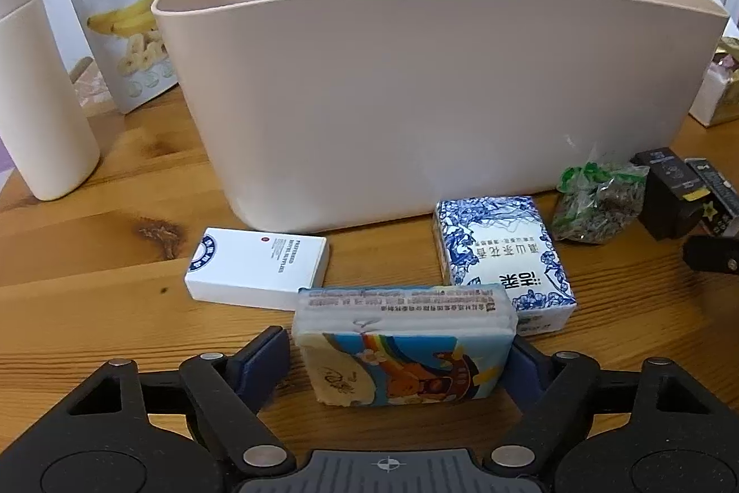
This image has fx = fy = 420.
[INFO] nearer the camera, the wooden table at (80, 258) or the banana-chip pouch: The wooden table
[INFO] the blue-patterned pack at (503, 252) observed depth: 16.7 centimeters
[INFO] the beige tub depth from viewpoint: 14.2 centimeters
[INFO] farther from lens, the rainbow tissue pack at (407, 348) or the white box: The white box
